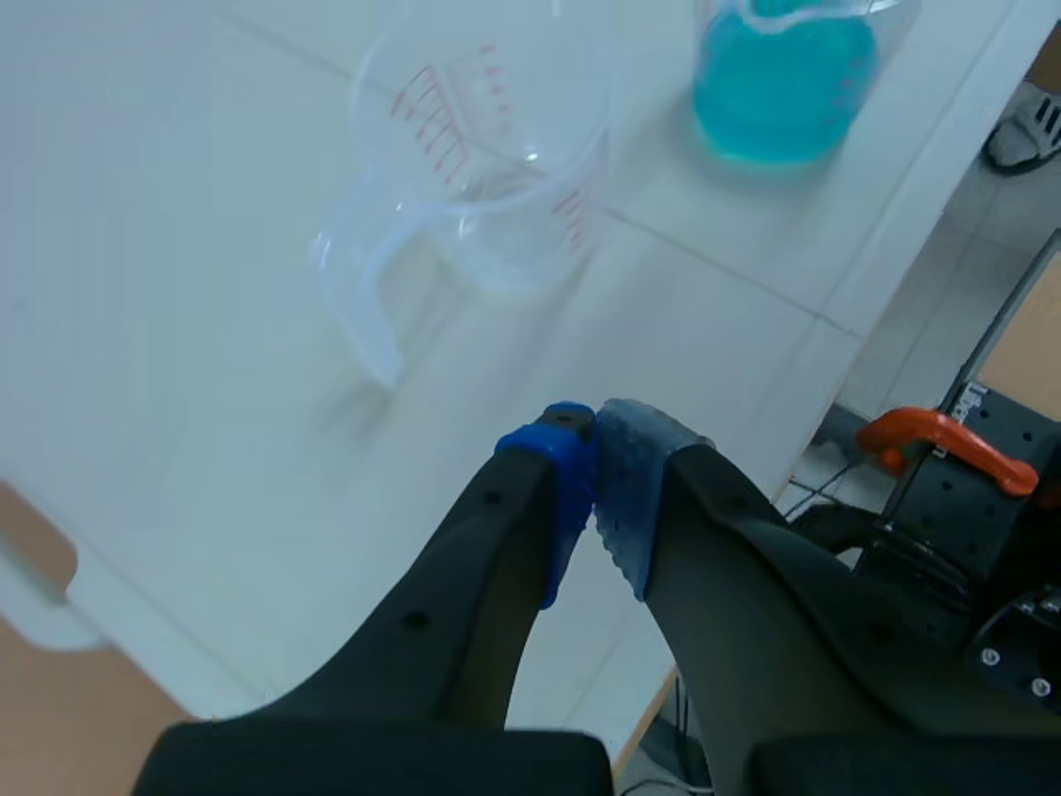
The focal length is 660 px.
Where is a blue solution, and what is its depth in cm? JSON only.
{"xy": [780, 98], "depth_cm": 25.3}
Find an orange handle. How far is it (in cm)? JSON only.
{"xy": [907, 423], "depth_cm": 43.5}
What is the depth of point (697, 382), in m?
0.261
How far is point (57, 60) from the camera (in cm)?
36.3
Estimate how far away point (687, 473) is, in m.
0.098
